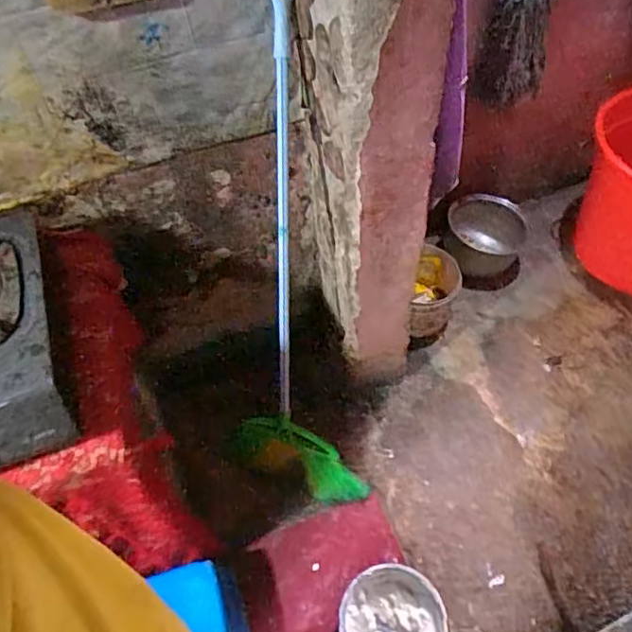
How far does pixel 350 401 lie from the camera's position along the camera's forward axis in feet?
5.269

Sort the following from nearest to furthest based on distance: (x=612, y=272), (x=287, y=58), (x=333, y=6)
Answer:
1. (x=333, y=6)
2. (x=287, y=58)
3. (x=612, y=272)

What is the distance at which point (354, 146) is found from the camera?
0.873m

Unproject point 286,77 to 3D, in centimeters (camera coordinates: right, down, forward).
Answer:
(-5.1, -40.5, 97.1)

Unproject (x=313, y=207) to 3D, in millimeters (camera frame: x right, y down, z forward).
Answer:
(-5, -231, 1239)

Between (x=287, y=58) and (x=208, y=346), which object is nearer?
(x=287, y=58)

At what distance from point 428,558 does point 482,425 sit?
33.6cm

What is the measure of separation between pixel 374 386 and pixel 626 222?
851mm

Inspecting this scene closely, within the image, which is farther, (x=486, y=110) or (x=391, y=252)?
(x=486, y=110)

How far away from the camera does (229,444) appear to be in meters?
1.416

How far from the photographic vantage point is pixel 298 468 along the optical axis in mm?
1408

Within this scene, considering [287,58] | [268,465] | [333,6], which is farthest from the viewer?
[268,465]

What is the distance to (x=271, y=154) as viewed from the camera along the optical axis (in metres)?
1.094

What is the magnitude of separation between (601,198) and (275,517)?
49.14 inches

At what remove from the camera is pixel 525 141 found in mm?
1645

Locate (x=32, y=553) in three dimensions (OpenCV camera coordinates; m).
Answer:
(-0.121, 0.101, 0.262)

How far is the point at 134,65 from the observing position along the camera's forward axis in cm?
87.1

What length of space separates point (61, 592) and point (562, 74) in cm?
156.3

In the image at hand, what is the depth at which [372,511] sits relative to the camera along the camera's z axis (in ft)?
4.508

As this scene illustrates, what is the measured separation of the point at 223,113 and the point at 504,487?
3.316 ft

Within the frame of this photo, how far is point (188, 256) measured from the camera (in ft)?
4.115

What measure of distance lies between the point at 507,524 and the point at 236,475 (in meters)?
0.613
